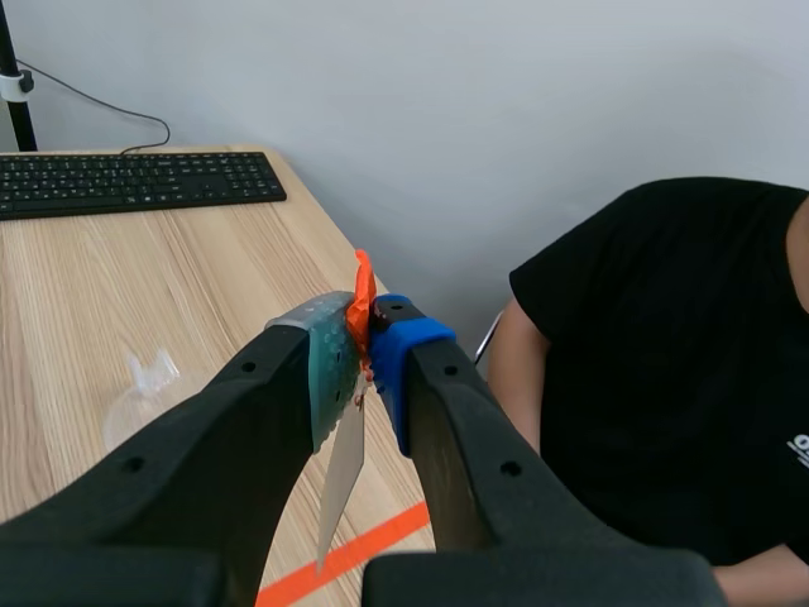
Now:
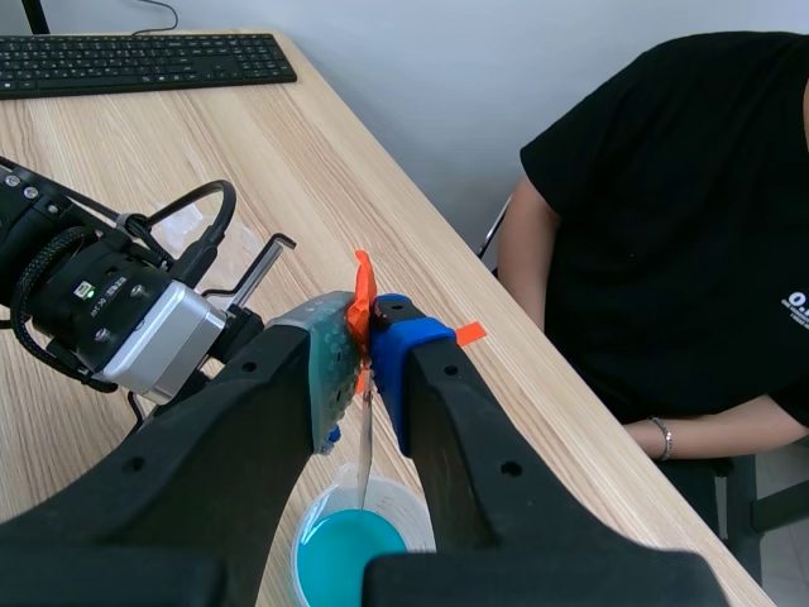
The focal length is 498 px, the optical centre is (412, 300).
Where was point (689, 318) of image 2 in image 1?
[692, 459]
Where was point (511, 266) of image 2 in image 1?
[503, 393]
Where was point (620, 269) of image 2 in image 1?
[616, 404]
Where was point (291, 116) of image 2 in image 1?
[278, 238]
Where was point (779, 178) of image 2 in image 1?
[774, 323]
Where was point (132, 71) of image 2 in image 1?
[117, 191]
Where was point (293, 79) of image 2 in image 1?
[283, 198]
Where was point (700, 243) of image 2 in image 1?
[699, 382]
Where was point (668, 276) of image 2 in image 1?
[667, 414]
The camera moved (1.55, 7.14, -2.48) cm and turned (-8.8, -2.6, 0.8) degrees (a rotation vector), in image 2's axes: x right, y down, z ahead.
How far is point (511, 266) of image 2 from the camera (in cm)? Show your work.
Match in image 1: (503, 393)
Lens distortion: small
Without the rotation = (503, 393) rotated by (8.8, 2.6, -0.8) degrees = (526, 315)
Parallax in y = 315 - 266 = 49 px
Pixels from centre = 315 - 300 = 15 px
Depth = (focal length · move down - pixels from centre · move ahead) / parallax = (498 · 7.14 - 15 · (-2.48)) / 49 = (3555.72 - (-37.2)) / 49 = 3592.92 / 49 = 73.3 cm
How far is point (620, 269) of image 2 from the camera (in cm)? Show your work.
Match in image 1: (616, 404)
Lens distortion: small
Without the rotation = (616, 404) rotated by (8.8, 2.6, -0.8) degrees = (640, 324)
Parallax in y = 324 - 269 = 55 px
Pixels from centre = 324 - 300 = 24 px
Depth = (focal length · move down - pixels from centre · move ahead) / parallax = (498 · 7.14 - 24 · (-2.48)) / 55 = (3555.72 - (-59.52)) / 55 = 3615.24 / 55 = 65.7 cm
